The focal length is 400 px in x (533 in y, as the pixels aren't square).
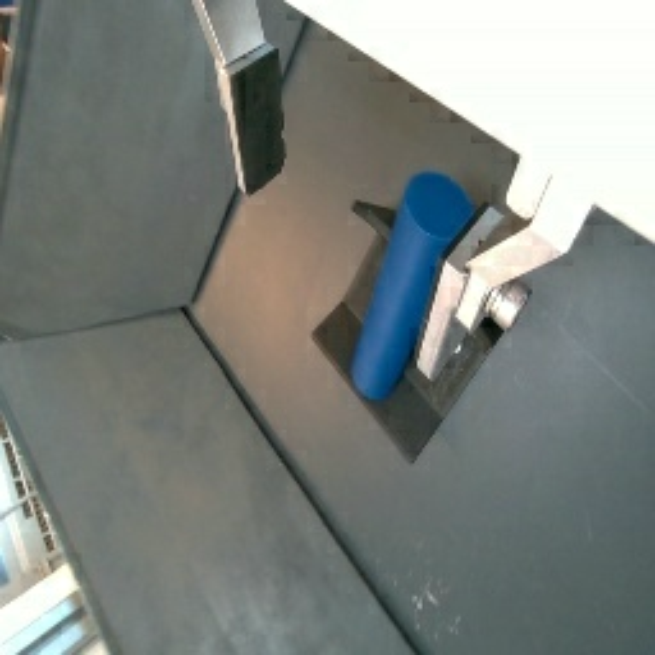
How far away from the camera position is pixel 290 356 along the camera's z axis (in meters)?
0.419

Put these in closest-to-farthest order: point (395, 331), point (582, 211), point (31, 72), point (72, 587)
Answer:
point (582, 211), point (395, 331), point (31, 72), point (72, 587)

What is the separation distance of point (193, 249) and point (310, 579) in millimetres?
292

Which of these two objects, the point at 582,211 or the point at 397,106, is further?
the point at 397,106

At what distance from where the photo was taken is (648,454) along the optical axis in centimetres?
27.2

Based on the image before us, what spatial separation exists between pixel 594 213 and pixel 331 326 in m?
0.209

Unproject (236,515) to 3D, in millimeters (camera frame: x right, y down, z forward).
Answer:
(-85, 145, 407)

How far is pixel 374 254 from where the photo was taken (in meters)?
0.353

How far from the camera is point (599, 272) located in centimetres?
27.6

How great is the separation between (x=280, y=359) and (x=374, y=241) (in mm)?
143

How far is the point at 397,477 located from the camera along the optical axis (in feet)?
1.211

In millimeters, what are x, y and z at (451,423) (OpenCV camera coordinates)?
(112, 61, 339)

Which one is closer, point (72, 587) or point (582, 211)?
point (582, 211)

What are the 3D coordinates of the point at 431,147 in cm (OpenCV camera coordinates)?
(9.1, -11.1, 32.7)

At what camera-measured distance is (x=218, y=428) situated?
43.8 cm

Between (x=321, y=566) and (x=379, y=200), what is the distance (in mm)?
268

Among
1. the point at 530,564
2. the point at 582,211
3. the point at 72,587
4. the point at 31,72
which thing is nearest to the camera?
the point at 582,211

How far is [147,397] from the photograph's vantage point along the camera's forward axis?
17.73 inches

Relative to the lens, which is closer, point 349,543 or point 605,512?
point 605,512

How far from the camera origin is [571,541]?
300mm

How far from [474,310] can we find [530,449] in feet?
0.788

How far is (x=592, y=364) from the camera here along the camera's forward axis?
28.3cm

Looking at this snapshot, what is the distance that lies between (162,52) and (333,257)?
21.3cm
